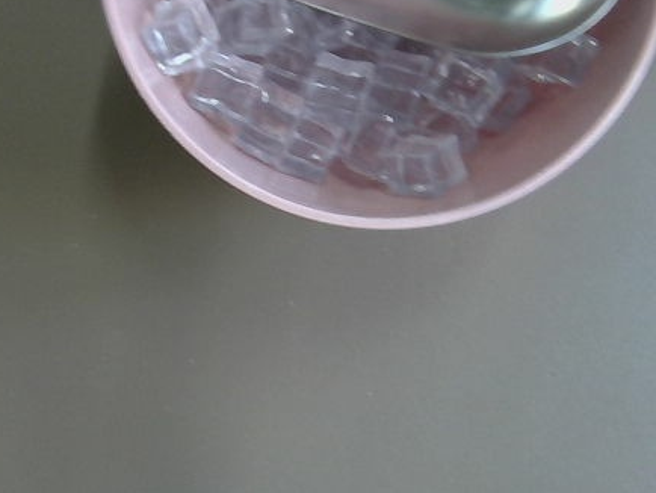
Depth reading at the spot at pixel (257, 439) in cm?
33.3

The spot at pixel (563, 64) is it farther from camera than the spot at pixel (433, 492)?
nope

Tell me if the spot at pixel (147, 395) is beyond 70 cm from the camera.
nope

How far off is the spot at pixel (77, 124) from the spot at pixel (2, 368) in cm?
12.0

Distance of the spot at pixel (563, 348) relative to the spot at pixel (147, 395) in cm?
20.0

